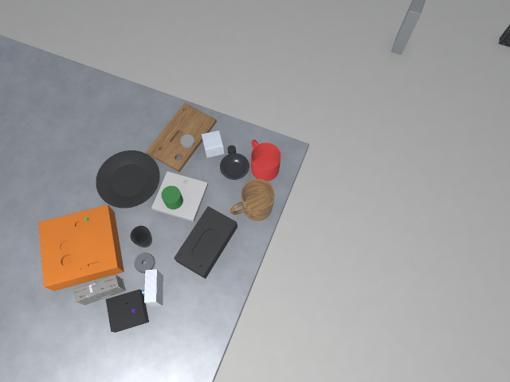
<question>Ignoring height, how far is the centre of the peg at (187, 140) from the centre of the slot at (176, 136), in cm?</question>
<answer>approx. 4 cm</answer>
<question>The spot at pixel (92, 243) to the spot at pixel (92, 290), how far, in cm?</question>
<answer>approx. 11 cm</answer>
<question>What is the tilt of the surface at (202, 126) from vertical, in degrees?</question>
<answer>approx. 90 degrees</answer>
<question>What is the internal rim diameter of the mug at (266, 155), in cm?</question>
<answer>approx. 8 cm</answer>
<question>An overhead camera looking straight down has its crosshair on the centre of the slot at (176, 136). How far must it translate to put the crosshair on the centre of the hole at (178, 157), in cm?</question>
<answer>approx. 7 cm</answer>
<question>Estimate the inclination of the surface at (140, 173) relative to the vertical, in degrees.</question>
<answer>approx. 89 degrees</answer>
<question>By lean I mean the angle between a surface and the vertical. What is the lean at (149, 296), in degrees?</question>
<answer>approx. 90 degrees</answer>
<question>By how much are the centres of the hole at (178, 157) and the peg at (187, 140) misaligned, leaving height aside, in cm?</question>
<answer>approx. 5 cm</answer>
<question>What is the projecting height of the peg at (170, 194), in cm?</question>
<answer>approx. 5 cm</answer>
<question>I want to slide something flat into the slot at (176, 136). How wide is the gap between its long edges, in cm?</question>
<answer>approx. 2 cm</answer>
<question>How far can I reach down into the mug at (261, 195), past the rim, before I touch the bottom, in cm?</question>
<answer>approx. 9 cm</answer>
